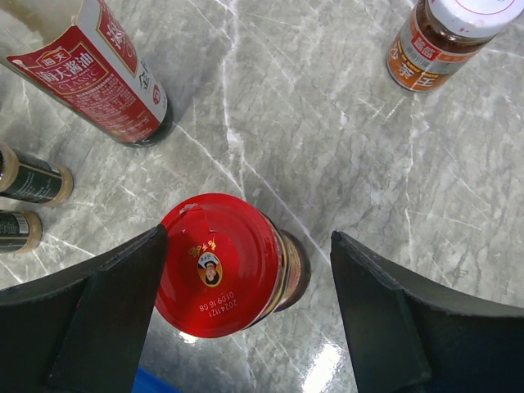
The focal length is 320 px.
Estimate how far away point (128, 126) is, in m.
0.243
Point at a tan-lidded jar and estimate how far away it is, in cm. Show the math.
Location: (29, 179)
Opposite edges: (27, 201), (38, 159)
Size in pixels = √((38 - 27)² + (201 - 159)²) = 43 px
True size ≈ 3.5 cm
Depth = focal length · true size / size in pixels = 320 · 3.5 / 43 = 26.0 cm
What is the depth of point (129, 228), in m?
0.287
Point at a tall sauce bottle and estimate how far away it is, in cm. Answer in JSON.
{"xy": [68, 47], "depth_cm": 15.4}
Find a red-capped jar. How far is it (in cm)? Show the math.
Location: (235, 269)
Opposite edges: (229, 333), (240, 199)
Size in pixels = √((240 - 229)² + (333 - 199)²) = 134 px
True size ≈ 5.9 cm
Depth = focal length · true size / size in pixels = 320 · 5.9 / 134 = 14.1 cm
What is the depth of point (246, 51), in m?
0.310
